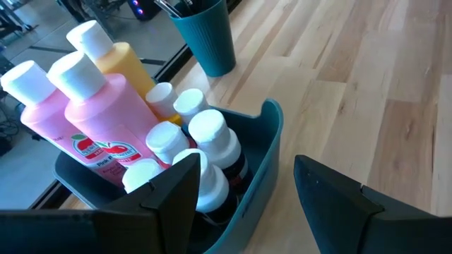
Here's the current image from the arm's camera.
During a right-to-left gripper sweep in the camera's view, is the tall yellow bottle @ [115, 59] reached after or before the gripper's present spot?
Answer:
after
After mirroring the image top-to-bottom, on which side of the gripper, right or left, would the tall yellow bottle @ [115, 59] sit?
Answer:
left
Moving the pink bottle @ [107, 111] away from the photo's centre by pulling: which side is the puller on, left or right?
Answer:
left
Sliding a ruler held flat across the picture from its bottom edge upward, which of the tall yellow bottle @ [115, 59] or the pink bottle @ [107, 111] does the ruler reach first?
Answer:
the pink bottle
